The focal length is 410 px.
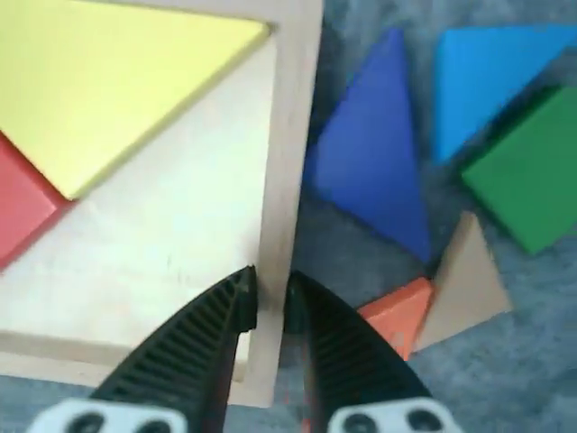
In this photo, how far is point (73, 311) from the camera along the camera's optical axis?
5.47 inches

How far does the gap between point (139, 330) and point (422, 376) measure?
0.100m

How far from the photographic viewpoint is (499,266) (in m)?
0.132

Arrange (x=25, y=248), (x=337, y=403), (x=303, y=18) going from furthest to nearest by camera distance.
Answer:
1. (x=25, y=248)
2. (x=303, y=18)
3. (x=337, y=403)

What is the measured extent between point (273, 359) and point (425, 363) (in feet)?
0.180

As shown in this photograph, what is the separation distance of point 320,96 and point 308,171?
0.072 feet

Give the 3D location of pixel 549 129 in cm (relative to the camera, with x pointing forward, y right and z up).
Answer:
(11.0, 7.1, 2.2)

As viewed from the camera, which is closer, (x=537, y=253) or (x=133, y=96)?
(x=133, y=96)

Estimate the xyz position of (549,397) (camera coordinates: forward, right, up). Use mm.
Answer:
(147, 96, -67)

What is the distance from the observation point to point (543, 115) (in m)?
0.109

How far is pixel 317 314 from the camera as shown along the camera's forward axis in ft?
0.348

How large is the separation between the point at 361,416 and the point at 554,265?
0.094 m

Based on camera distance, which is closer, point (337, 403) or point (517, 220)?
point (337, 403)

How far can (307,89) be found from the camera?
107 millimetres

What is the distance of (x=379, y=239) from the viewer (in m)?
0.130

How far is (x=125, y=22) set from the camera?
10.4cm

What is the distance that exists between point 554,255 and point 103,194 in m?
0.142

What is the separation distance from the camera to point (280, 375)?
14.8cm

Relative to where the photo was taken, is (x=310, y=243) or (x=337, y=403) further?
(x=310, y=243)

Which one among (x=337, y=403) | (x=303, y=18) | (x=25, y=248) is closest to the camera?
(x=337, y=403)

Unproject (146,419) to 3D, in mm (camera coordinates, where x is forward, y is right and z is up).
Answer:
(72, -24, -36)

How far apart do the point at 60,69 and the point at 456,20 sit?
0.345ft

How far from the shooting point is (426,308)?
0.430ft
